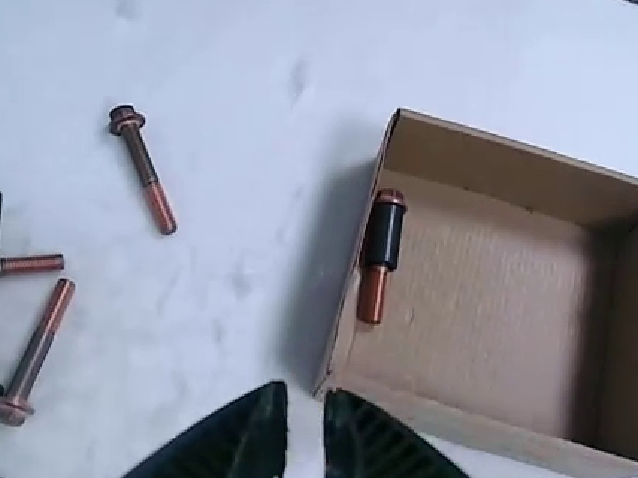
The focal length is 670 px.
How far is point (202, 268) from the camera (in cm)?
35.1
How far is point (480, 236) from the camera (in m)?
0.375
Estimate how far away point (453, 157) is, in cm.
36.0
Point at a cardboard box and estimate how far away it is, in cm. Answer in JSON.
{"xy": [483, 420], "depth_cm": 29.4}
